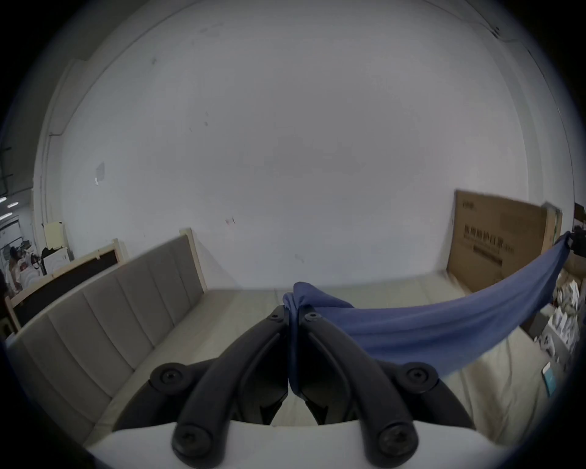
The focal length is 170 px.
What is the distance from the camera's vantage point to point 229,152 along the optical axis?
0.754 m

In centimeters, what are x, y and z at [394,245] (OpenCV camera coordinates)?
(52.3, 5.2, 80.0)

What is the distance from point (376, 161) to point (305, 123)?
0.370 metres

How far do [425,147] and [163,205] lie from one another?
1.496 metres

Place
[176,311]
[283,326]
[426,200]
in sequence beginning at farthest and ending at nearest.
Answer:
[426,200]
[176,311]
[283,326]

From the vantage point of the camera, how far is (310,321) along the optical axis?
0.087 meters

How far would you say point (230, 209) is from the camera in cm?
82.7

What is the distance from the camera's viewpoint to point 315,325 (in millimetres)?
83

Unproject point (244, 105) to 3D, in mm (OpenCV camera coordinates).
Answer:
(-242, -644, 684)

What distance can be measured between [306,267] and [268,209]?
344mm

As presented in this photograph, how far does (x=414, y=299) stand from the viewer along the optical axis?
0.625m

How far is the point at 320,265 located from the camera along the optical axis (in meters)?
0.860

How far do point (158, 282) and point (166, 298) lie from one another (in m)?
0.085

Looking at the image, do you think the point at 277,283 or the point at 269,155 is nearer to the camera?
the point at 269,155

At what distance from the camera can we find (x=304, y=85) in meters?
0.636

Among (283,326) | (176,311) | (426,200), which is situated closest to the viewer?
(283,326)

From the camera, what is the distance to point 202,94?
667 millimetres

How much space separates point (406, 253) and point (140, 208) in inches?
65.12

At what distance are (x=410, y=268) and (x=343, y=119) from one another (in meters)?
0.854

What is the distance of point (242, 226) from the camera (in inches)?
33.30

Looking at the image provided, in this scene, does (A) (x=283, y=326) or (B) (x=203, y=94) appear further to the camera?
(B) (x=203, y=94)

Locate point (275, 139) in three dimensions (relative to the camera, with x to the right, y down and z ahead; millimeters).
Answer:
(-83, -443, 723)

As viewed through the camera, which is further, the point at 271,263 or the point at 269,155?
the point at 271,263
